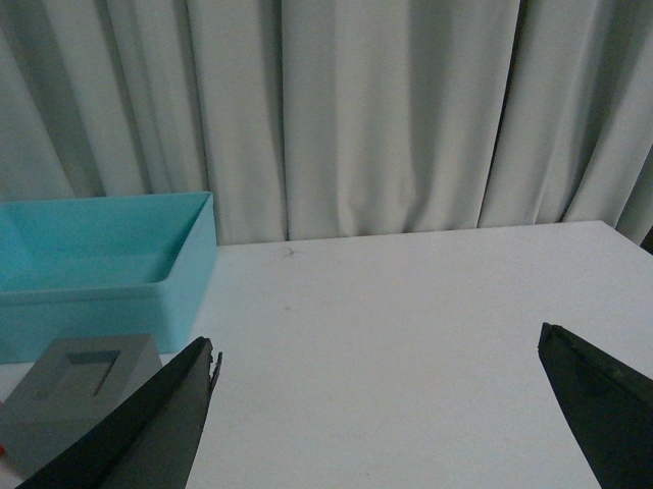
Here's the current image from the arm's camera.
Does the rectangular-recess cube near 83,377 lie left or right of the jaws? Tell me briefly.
From what I can see, left.
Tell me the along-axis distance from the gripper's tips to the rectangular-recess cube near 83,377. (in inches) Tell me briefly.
6.5 inches forward.
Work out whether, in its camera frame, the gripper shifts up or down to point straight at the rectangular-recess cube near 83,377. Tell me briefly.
Direction: down.
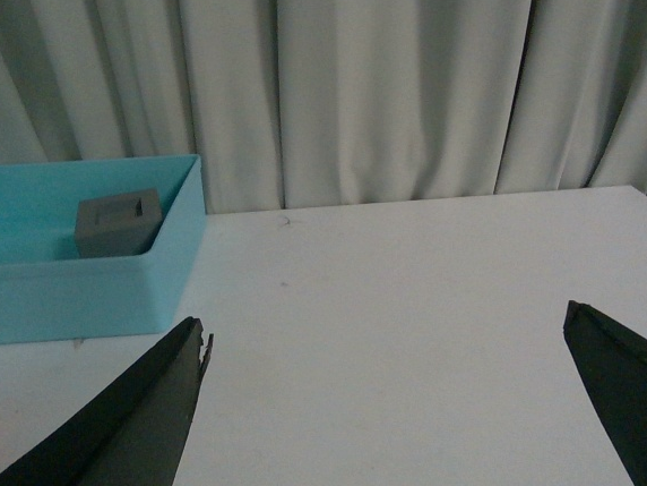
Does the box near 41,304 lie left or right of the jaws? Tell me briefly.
From what I can see, left.
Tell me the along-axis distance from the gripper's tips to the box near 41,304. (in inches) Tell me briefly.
9.8 inches forward.
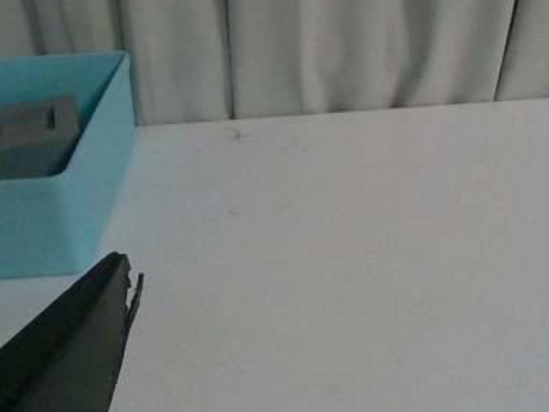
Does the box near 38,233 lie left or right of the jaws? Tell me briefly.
From what I can see, left.
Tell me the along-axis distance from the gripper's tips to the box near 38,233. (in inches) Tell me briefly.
10.0 inches forward.
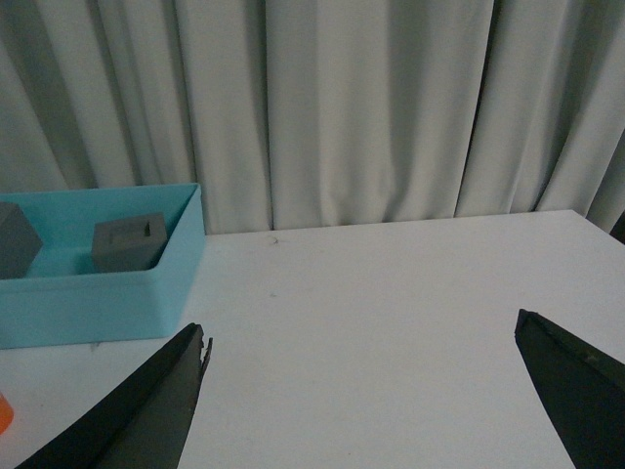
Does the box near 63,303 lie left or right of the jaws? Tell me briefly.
From what I can see, left.
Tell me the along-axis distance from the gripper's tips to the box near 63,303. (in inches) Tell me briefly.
9.7 inches forward.
